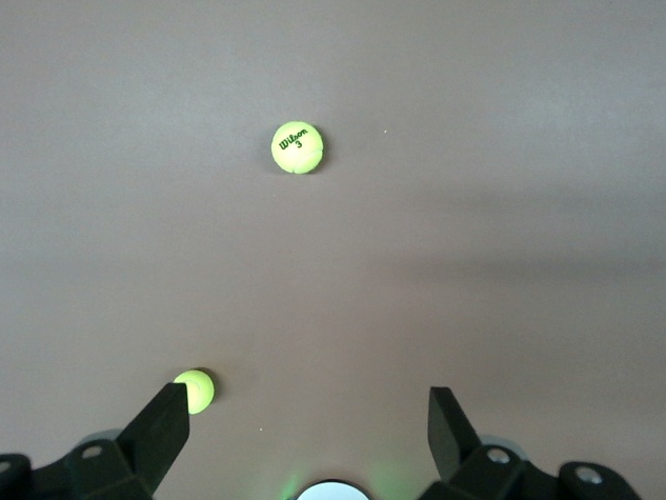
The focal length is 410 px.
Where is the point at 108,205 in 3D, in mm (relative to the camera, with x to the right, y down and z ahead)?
(-340, -67, 618)

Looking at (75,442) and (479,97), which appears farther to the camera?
(75,442)

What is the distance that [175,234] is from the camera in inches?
24.51

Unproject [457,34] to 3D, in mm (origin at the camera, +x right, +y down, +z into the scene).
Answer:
(164, -285, 537)

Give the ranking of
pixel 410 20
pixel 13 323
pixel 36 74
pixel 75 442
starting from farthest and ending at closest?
pixel 75 442, pixel 13 323, pixel 36 74, pixel 410 20

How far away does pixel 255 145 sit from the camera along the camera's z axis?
0.585 metres

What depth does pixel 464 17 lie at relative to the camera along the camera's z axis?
53.2 centimetres

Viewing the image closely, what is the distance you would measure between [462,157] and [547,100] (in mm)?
133

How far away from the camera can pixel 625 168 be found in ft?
1.860

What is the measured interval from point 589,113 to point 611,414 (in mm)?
479

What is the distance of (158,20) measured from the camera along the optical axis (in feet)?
1.813

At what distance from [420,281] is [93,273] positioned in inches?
20.27

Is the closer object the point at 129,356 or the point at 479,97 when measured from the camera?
the point at 479,97

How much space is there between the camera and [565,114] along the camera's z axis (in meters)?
0.554

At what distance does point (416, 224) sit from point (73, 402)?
66.0 centimetres

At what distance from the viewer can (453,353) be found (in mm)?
646

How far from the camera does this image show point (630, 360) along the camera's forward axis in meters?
0.632

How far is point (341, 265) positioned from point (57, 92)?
0.479 m

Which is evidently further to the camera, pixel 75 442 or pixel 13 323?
pixel 75 442

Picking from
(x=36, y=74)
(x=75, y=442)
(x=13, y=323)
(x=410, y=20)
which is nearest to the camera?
(x=410, y=20)

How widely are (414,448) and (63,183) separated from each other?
0.707m

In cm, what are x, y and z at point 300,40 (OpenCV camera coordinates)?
(-4.4, -28.1, 54.9)

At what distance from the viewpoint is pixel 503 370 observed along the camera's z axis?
0.648 meters
